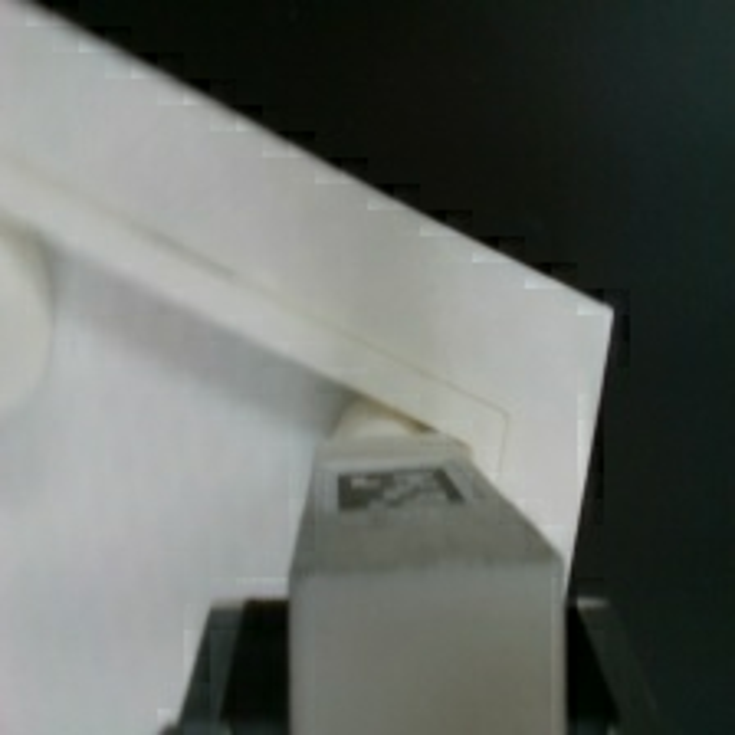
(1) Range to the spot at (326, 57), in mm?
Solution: It's about 148mm away.
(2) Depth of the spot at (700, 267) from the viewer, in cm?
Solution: I'd say 15.1cm.
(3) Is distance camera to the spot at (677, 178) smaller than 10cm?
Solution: No.
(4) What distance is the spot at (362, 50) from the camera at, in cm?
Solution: Estimated at 14.8cm.
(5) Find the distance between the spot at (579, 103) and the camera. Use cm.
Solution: Approximately 14.8cm.
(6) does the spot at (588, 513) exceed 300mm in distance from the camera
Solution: No.
